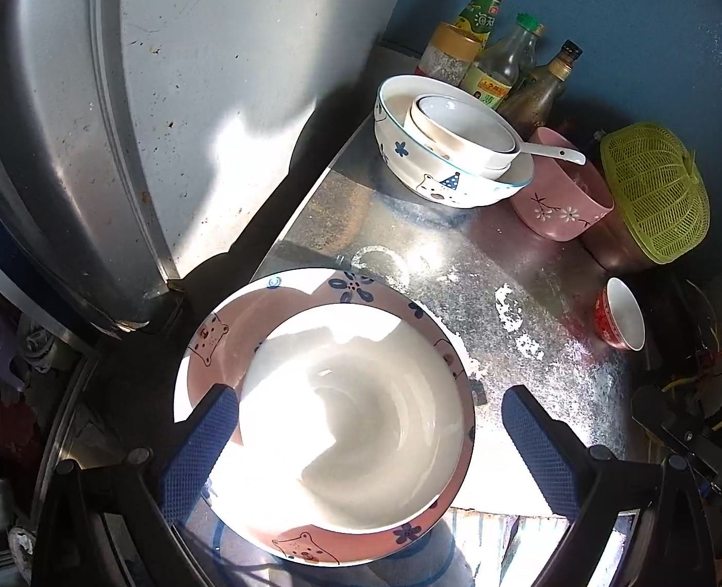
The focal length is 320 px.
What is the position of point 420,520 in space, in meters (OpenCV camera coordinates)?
(0.034, 0.135, 0.151)

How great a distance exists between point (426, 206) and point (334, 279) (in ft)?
0.617

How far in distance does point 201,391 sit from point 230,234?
18.3 centimetres

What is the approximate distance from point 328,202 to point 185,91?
194mm

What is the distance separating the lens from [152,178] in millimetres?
145

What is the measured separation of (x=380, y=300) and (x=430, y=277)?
101mm

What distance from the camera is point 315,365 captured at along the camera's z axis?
15.9 centimetres

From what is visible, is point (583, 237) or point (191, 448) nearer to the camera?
point (191, 448)

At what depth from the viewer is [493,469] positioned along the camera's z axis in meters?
0.232

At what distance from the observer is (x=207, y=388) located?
169mm

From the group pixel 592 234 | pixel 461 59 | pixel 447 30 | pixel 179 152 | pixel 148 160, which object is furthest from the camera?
pixel 592 234

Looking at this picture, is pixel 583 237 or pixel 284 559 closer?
pixel 284 559

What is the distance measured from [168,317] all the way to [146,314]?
0.035 m

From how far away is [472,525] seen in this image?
209 millimetres

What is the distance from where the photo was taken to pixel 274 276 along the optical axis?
0.643 ft

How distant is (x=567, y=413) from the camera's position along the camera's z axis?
281 mm

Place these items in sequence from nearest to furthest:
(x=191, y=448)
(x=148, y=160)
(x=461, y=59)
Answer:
(x=191, y=448)
(x=148, y=160)
(x=461, y=59)

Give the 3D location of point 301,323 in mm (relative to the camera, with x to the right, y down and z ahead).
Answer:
(-29, 14, 150)

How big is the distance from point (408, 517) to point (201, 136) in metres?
0.245

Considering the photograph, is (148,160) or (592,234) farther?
(592,234)

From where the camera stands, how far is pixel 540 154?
31.1 cm

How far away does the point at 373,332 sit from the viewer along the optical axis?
0.163m

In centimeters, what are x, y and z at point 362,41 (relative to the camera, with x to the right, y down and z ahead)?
(-0.3, -34.6, 33.3)
